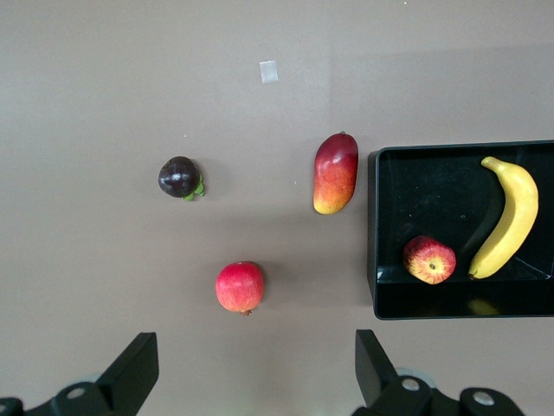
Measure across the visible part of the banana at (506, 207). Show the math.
Physical size ≈ 15.8 cm
Opposite edges: (500, 267), (512, 164)
Size in the image = √((512 - 500)² + (267 - 164)²) = 104 px
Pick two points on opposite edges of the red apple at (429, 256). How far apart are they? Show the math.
Physical size ≈ 6.2 cm
Opposite edges: (419, 278), (437, 241)
Size in the image = √((437 - 419)² + (278 - 241)²) = 41 px
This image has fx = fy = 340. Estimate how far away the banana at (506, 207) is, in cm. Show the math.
Depth = focal length × physical size / size in the image = 340 × 15.8 / 104 = 51.7 cm
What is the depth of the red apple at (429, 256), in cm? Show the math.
Depth = focal length × physical size / size in the image = 340 × 6.2 / 41 = 51.4 cm
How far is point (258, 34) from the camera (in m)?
0.491
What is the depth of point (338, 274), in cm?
56.6
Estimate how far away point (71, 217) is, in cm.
56.8
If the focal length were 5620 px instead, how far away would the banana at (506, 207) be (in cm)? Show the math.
Depth = focal length × physical size / size in the image = 5620 × 15.8 / 104 = 853.8 cm
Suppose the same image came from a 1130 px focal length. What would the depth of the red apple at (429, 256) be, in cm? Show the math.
Depth = focal length × physical size / size in the image = 1130 × 6.2 / 41 = 170.9 cm
